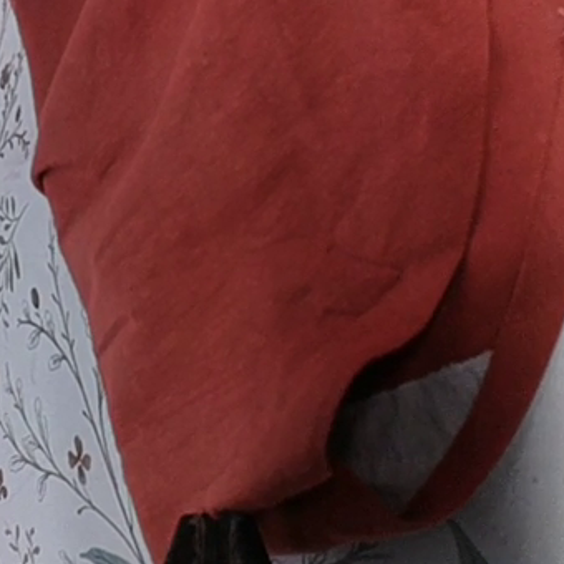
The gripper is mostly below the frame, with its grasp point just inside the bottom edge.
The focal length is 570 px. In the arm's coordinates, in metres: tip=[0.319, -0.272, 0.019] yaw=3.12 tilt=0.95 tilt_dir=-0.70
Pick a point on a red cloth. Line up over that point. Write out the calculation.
Red cloth: pixel (329, 83)
Going straight down, the gripper lands at: (274, 515)
Error right in the image ≈ 0.018 m
Error up in the image ≈ 0.080 m
Image right, in the arm's axes = (cos(yaw), sin(yaw)) = (cos(3.12), sin(3.12)) = (-1.000, 0.022)
Image up, in the arm's axes = (-sin(yaw), cos(yaw)) = (-0.022, -1.000)
Move = error right * image right + error up * image up = 0.018 * (-1.000, 0.022) + 0.080 * (-0.022, -1.000) = (-0.020, -0.080) m
Goal = tip + move = (0.319, -0.272) + (-0.020, -0.080) = (0.299, -0.352) m
Distance to move = sqrt((-0.020)^2 + (-0.080)^2) = 0.082 m
Lined up already (within 0.02 m)? 0.082 >= 0.02, so no
